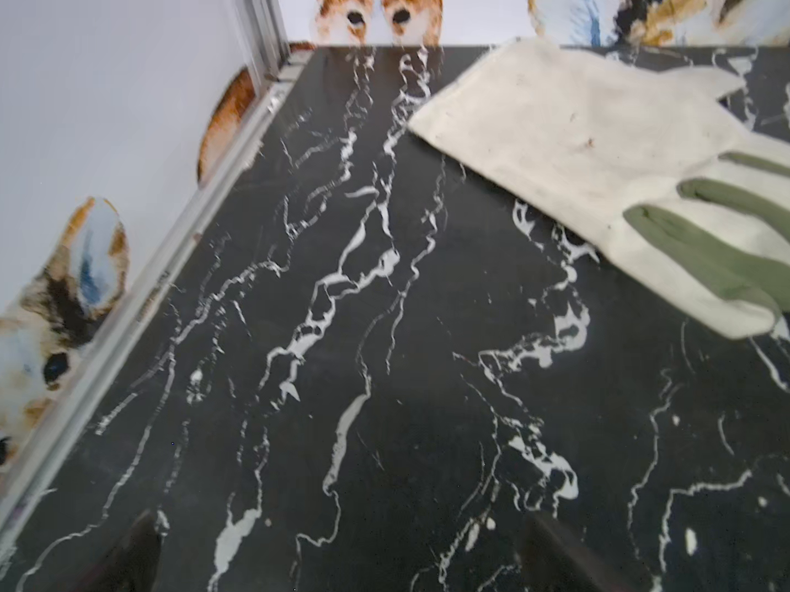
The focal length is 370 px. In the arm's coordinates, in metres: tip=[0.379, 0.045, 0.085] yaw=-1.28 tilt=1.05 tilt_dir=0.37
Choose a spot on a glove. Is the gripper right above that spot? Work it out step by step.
Glove: at (738, 224)
Spot straight below the gripper: (369, 551)
Error right in the picture ≈ 0.201 m
Error up in the picture ≈ 0.138 m
Picture right, in the arm's axes = (cos(yaw), sin(yaw)) = (cos(-1.28), sin(-1.28)) = (0.287, -0.958)
Picture up, in the arm's axes = (-sin(yaw), cos(yaw)) = (0.958, 0.287)
Move = error right × picture right + error up × picture up = 0.201 × (0.287, -0.958) + 0.138 × (0.958, 0.287) = (0.190, -0.153) m
Goal = tip + move = (0.379, 0.045) + (0.190, -0.153) = (0.569, -0.108) m
Length of the move = √(0.190² + (-0.153)²) = 0.244 m
Lined up (within 0.02 m)? 0.244 ≥ 0.02, so no
